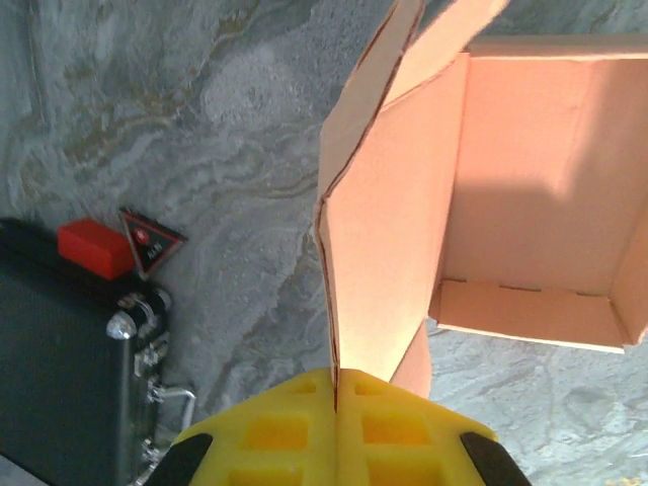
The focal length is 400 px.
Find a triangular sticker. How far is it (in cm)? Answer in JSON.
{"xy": [154, 242], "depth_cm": 34.3}
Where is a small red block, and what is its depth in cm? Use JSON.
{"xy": [88, 243], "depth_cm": 34.0}
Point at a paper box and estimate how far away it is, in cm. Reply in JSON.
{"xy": [482, 205], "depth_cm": 22.9}
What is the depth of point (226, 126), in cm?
28.8
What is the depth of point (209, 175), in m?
0.309
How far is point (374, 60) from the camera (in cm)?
8.3
